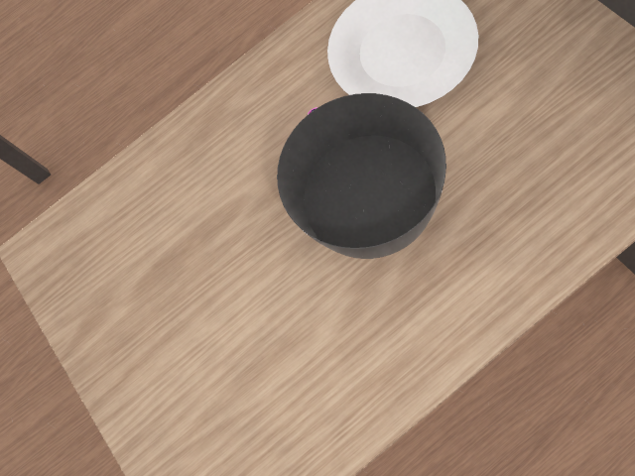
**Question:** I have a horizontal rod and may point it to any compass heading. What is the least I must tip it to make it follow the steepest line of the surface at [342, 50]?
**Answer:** 21 deg.

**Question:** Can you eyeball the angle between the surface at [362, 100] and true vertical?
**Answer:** 6 deg.

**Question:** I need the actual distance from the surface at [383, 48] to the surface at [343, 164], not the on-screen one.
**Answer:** 23.1 centimetres.

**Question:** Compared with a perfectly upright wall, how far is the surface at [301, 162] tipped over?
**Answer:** 11 deg.

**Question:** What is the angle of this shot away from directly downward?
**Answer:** 23 deg.

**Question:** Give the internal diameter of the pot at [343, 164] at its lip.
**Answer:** 25.0 centimetres.

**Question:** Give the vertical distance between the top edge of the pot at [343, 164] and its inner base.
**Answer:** 10.3 centimetres.

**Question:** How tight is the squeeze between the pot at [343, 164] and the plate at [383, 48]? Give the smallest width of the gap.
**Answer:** 3.6 centimetres.

